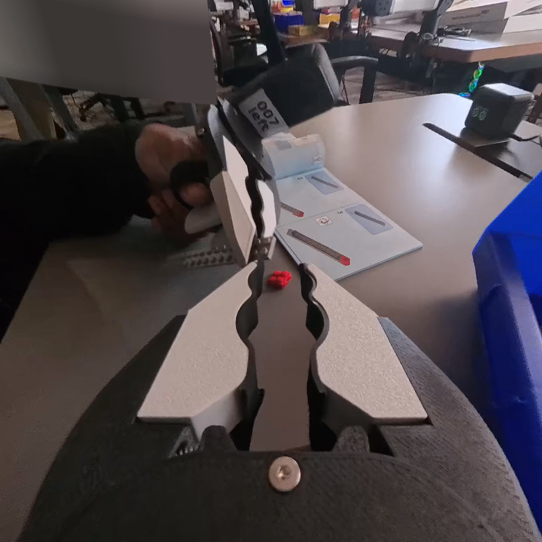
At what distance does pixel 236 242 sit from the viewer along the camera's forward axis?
6.87 inches

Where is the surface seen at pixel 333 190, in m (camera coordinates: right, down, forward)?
(0.082, -0.103, 0.355)

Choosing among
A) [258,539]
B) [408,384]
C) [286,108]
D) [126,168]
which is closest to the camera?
[258,539]

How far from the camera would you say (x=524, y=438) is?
109 millimetres

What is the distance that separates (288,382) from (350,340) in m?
0.11

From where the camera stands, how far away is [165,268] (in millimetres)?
272

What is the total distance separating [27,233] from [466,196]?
1.623 ft

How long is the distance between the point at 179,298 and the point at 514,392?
0.24m

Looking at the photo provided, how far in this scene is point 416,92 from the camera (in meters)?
3.53

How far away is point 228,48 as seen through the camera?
2844 mm

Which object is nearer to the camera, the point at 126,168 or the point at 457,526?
the point at 457,526

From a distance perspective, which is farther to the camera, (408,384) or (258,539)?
(408,384)

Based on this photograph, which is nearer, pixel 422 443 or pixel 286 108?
pixel 422 443

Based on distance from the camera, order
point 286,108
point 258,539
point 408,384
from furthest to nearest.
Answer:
point 286,108, point 408,384, point 258,539

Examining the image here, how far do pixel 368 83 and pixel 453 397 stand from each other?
7.685 ft

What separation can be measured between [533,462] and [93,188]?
0.37 metres

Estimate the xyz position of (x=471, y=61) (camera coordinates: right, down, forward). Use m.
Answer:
(0.674, -0.696, 0.915)

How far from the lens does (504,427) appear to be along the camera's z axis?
12.3 cm

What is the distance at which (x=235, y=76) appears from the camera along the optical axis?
2.63 meters

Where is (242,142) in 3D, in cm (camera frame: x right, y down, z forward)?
(-2.2, -10.2, 22.7)

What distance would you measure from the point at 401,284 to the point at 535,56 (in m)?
1.40

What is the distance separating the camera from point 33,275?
0.29 meters

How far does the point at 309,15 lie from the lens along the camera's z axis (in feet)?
7.03
